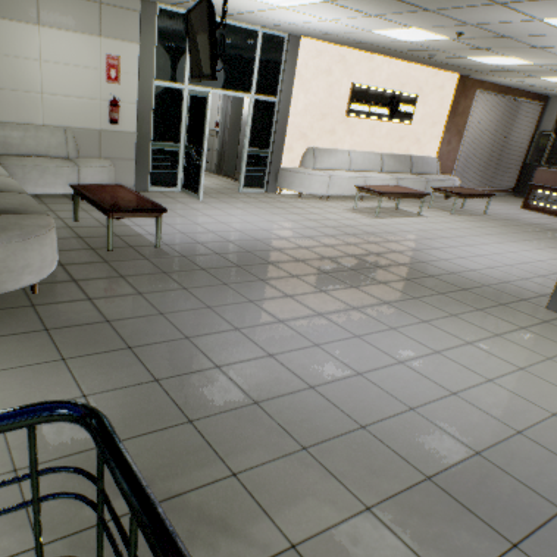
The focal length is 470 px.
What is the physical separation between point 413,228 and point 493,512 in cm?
767

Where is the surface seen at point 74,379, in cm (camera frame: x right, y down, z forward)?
(-138, 69, 299)

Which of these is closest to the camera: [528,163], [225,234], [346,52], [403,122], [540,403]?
[540,403]

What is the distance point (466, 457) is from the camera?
2.96 meters

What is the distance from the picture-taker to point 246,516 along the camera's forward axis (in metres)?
2.19

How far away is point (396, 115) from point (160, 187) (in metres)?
6.84

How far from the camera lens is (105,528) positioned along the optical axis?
1.26 meters

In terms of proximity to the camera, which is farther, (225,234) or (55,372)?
(225,234)

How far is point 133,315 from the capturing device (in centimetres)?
406

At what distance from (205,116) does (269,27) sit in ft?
7.86

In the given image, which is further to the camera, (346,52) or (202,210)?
(346,52)

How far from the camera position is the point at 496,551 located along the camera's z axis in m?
2.29

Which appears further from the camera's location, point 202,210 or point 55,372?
point 202,210

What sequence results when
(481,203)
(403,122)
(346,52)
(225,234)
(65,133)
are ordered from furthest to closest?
(481,203)
(403,122)
(346,52)
(65,133)
(225,234)

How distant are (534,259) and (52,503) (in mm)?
8602

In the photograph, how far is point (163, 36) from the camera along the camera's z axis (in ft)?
28.9

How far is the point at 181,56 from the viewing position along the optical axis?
9.14 meters

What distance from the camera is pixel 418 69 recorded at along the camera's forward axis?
13.1 metres

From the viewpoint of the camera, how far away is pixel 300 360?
3779mm

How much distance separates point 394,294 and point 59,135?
622cm

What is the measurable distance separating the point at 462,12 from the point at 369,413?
6.08 m

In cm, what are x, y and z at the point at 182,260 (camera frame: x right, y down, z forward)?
(-119, -20, 570)

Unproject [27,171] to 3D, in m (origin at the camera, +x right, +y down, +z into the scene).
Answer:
(-4.00, -1.68, 7.18)
